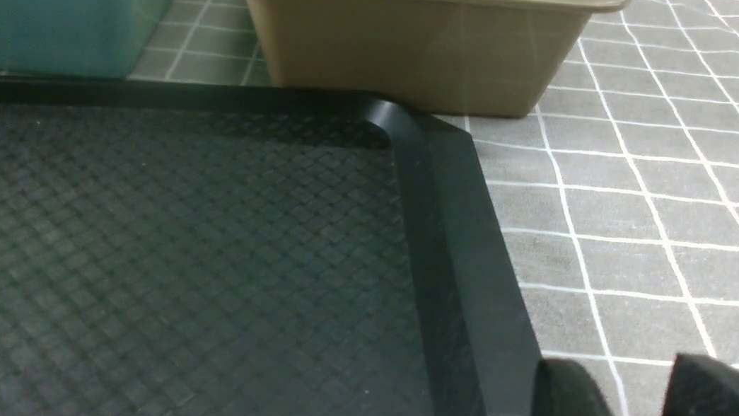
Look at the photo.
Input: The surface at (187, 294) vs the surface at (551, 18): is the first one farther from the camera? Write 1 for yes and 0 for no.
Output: 0
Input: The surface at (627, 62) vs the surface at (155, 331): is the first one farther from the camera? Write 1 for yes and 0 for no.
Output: 1
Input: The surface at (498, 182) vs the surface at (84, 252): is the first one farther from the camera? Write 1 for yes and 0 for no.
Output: 1
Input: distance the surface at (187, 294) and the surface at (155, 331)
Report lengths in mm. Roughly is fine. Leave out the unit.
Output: 22
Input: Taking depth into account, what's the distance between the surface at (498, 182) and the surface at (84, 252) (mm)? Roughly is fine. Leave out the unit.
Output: 213
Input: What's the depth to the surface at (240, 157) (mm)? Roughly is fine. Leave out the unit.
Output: 347
